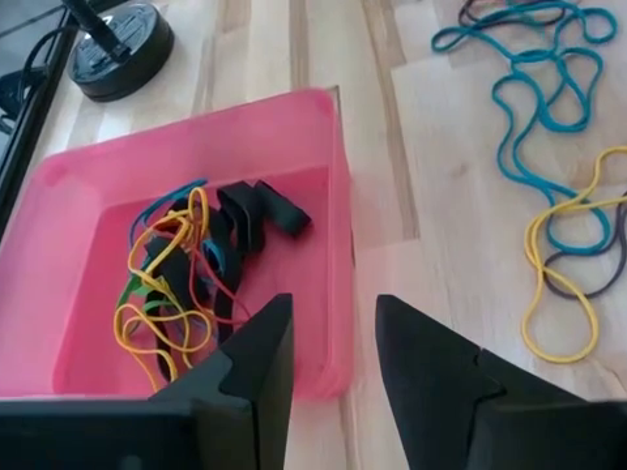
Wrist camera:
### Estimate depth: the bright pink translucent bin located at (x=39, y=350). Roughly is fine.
About 0.31 m from the camera.

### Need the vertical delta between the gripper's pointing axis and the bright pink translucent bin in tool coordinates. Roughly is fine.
Estimate: 0.13 m down.

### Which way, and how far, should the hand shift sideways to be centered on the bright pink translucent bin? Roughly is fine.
Just about 0.20 m to the left.

